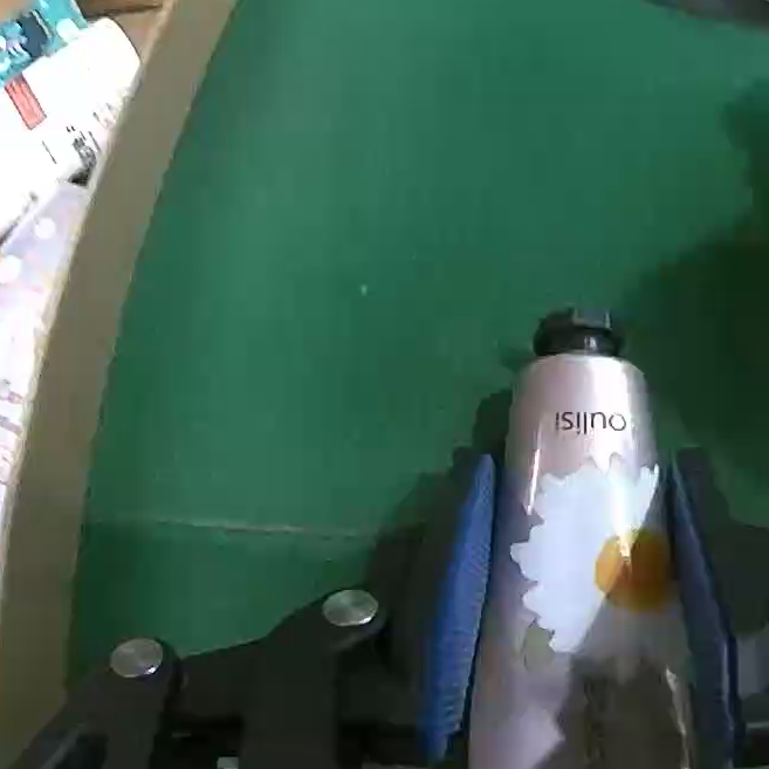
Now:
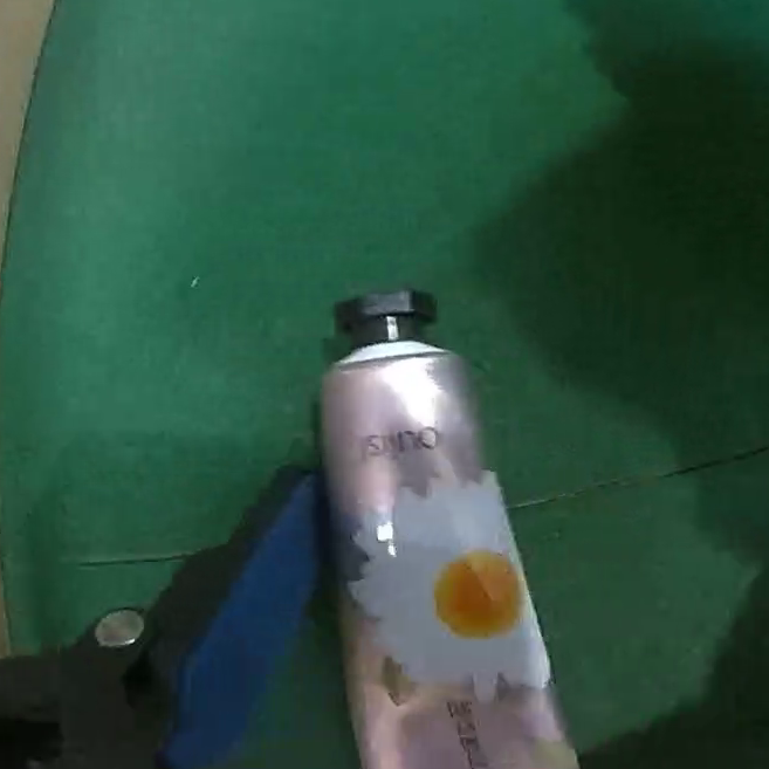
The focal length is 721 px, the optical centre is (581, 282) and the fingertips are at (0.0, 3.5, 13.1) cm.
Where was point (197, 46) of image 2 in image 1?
[380, 84]
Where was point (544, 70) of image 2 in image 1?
[687, 180]
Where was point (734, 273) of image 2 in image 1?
out of view
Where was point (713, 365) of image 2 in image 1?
out of view
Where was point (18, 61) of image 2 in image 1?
[199, 48]
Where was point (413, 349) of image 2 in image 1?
[609, 360]
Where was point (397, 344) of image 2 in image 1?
[594, 355]
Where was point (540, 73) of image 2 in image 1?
[683, 180]
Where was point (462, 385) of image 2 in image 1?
[643, 397]
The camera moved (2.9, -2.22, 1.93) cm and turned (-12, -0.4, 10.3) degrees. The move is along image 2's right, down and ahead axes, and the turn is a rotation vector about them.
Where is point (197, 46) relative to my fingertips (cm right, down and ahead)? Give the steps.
Same point in image 1: (380, 84)
Lens distortion: too large to triangulate
Depth ≈ 15.2 cm
Right of the camera ≈ -9.4 cm
Down from the camera ≈ -5.8 cm
From the fingertips = (right, down, depth) - fingertips = (-9.4, -5.8, 15.2) - (0.0, 3.5, 13.1) = (-9.4, -9.3, 2.1) cm
If I closed now, would that point be between the fingertips? no
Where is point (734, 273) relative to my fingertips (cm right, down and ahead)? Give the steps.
Same point in image 1: out of view, so can't triangulate
Depth ≈ 13.4 cm
Right of the camera = (x - centre x) * depth / focal length = (734 - 581) * 13.4 / 721 = 2.8 cm
Down from the camera = (y - centre y) * depth / focal length = (273 - 282) * 13.4 / 721 = -0.2 cm
From the fingertips = (right, down, depth) - fingertips = (2.8, -0.2, 13.4) - (0.0, 3.5, 13.1) = (2.8, -3.7, 0.3) cm
If I closed now, would that point be between the fingertips? no
